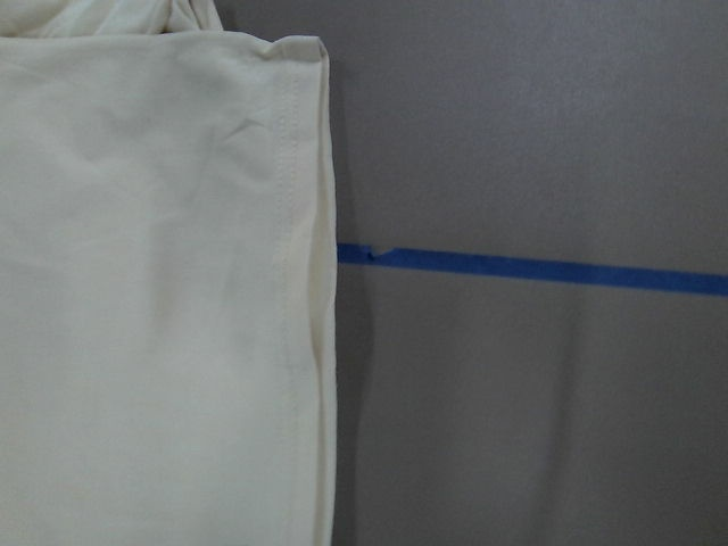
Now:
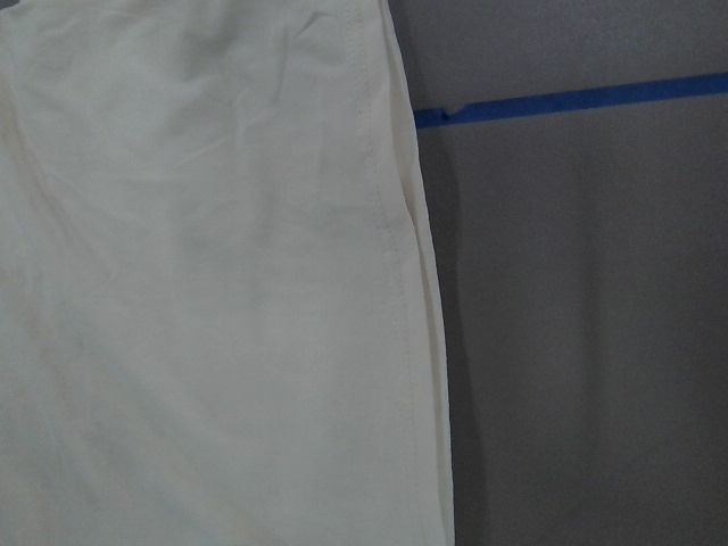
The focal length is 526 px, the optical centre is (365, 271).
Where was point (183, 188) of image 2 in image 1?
[64, 283]
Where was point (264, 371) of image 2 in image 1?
[124, 509]
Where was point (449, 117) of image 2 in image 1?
[375, 258]
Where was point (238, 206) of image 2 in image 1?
[125, 314]
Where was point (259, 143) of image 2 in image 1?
[162, 248]
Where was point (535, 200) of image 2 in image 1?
[450, 364]
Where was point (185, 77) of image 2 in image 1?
[90, 156]
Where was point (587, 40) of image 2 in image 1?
[524, 207]
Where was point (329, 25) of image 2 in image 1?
[261, 134]
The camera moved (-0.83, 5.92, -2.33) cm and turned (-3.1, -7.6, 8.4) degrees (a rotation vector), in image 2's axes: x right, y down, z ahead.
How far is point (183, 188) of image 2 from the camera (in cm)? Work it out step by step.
Same point in image 1: (64, 283)
Lens distortion: small
Corrected for the turn = (64, 283) rotated by (3.1, 7.6, -8.4) degrees = (153, 291)
Parallax in y = 291 − 188 = 103 px
Pixels from centre = 291 − 271 = 20 px
Depth = (focal length × move down − pixels from centre × move ahead) ÷ parallax = (526 × 5.92 − 20 × (-2.33)) ÷ 103 = (3113.92 − (-46.6)) ÷ 103 = 3160.52 ÷ 103 = 30.7 cm
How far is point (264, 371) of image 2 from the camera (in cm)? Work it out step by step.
Same point in image 1: (124, 509)
Lens distortion: small
Corrected for the turn = (124, 509) rotated by (3.1, 7.6, -8.4) degrees = (240, 491)
Parallax in y = 491 − 371 = 120 px
Pixels from centre = 491 − 271 = 220 px
Depth = (focal length × move down − pixels from centre × move ahead) ÷ parallax = (526 × 5.92 − 220 × (-2.33)) ÷ 120 = (3113.92 − (-512.6)) ÷ 120 = 3626.52 ÷ 120 = 30.2 cm
